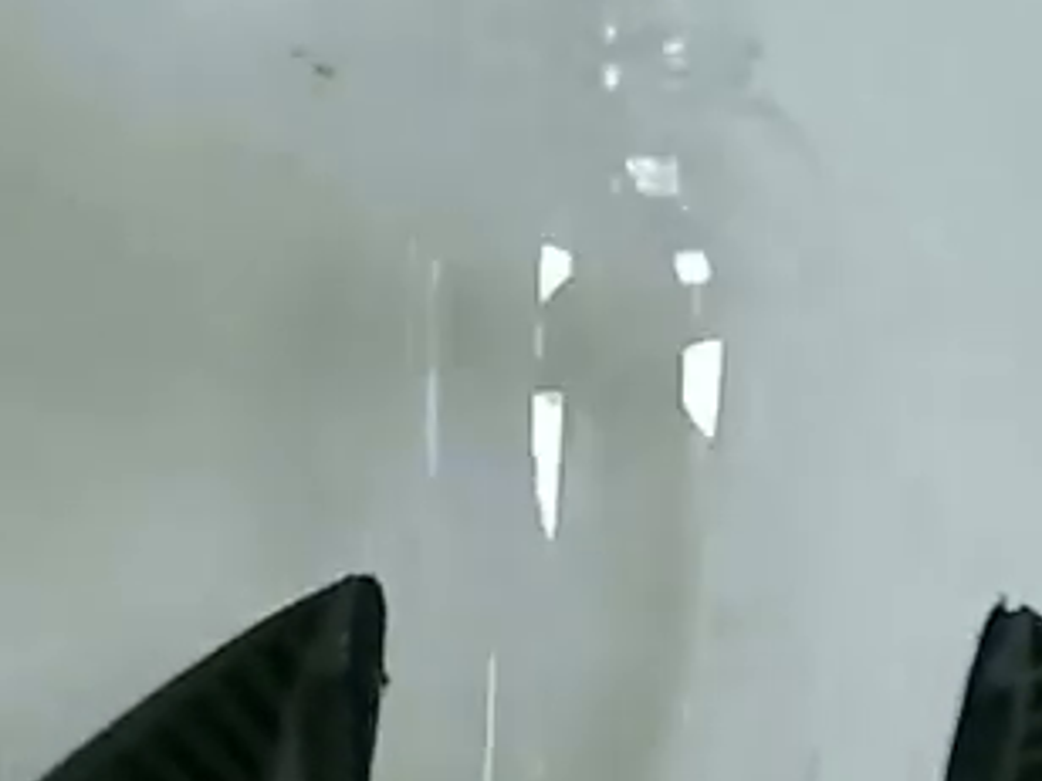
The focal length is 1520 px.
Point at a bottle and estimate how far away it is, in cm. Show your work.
Position in the image: (590, 495)
Opposite edges: (369, 533), (787, 568)
Size in the image = √((787 - 369)² + (568 - 533)²) = 419 px
True size ≈ 4.6 cm
Distance = focal length · true size / size in the image = 1520 · 4.6 / 419 = 16.7 cm
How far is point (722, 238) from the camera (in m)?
0.16
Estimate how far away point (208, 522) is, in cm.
16.1
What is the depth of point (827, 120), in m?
0.16
